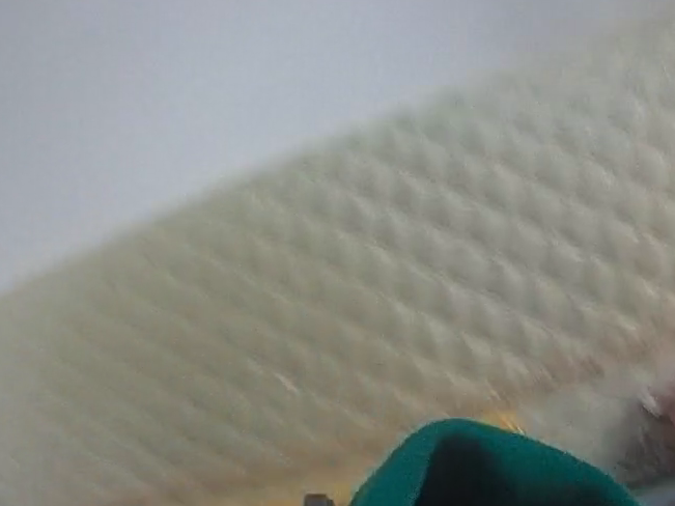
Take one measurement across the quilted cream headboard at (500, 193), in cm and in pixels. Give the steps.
Physical size ≈ 38.1 cm
Opposite edges: (464, 88), (567, 390)
Apparent size = √((567 − 464)² + (390 − 88)²) = 319 px
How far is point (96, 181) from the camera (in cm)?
113.8
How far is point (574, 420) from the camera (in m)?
0.883
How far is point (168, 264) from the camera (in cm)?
101.1
